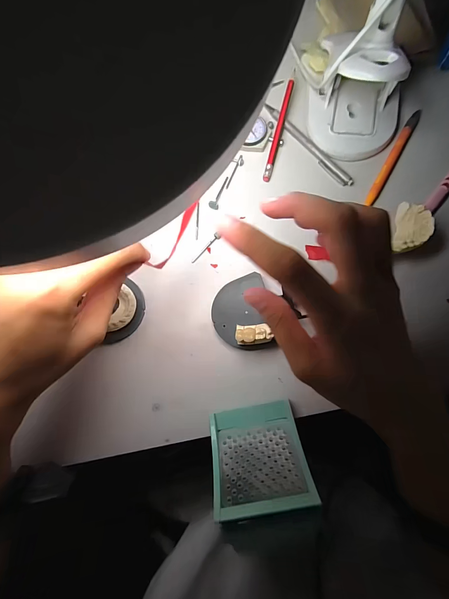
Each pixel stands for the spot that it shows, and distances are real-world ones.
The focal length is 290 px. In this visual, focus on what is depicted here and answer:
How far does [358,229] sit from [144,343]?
21.9 centimetres

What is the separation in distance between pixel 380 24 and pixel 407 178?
5.35 inches

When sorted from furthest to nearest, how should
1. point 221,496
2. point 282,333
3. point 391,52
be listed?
point 391,52, point 221,496, point 282,333

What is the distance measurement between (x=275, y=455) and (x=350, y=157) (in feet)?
1.008

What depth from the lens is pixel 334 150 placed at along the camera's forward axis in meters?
0.307

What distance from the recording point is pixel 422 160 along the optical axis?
30.5 centimetres

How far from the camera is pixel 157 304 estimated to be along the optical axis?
0.294 meters

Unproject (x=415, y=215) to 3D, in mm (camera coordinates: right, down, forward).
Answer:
(182, -81, 272)

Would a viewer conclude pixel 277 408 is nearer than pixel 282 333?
No

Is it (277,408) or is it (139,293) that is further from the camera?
(139,293)

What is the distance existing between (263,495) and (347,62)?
372 millimetres

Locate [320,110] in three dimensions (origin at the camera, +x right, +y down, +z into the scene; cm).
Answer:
(10.6, -20.8, 31.3)

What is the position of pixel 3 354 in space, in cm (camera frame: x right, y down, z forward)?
(-12.0, 3.0, 15.5)

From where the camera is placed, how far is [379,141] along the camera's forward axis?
0.999ft

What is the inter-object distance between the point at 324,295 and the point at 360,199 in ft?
0.670

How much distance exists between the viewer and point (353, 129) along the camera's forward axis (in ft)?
1.001

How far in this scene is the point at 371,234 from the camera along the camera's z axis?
16.2 cm

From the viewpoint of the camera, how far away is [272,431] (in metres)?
0.255

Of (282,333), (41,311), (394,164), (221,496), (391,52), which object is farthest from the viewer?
(394,164)

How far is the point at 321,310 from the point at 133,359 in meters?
0.203

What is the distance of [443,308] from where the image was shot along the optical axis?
27.9 cm

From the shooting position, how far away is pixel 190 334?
292 mm

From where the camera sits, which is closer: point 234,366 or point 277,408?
point 277,408
